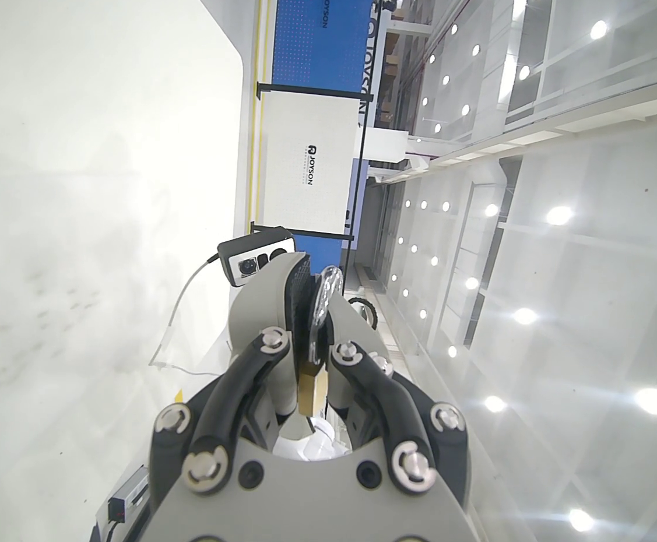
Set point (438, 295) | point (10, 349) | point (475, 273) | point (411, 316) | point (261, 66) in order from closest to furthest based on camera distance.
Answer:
point (10, 349) < point (261, 66) < point (475, 273) < point (438, 295) < point (411, 316)

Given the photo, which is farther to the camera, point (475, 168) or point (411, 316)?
point (411, 316)

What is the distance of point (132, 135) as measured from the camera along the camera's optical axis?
261 millimetres

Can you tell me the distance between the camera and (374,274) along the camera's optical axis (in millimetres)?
8815

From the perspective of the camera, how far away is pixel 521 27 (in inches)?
205.80

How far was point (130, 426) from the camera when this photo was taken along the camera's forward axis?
324mm

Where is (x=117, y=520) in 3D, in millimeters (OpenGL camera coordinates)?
(-1030, -1218, -1168)

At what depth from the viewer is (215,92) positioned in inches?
16.78

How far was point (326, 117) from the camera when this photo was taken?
2790mm

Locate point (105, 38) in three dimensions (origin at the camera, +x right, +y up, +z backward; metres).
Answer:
(-0.181, 0.190, -0.207)

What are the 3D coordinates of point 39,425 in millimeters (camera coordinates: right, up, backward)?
(-231, -123, -191)

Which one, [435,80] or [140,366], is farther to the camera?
[435,80]

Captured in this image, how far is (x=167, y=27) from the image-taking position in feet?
0.93

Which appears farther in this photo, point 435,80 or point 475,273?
point 435,80

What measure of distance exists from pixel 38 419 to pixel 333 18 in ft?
10.79

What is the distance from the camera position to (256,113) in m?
2.82

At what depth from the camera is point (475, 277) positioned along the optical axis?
624.9 cm

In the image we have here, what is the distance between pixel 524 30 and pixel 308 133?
567.5cm

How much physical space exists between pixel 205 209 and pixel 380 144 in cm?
751.8

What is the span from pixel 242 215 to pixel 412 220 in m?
6.10

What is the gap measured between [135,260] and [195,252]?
151 mm

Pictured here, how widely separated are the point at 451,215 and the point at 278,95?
5.52 meters

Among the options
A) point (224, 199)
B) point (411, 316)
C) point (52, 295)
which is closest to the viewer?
point (52, 295)
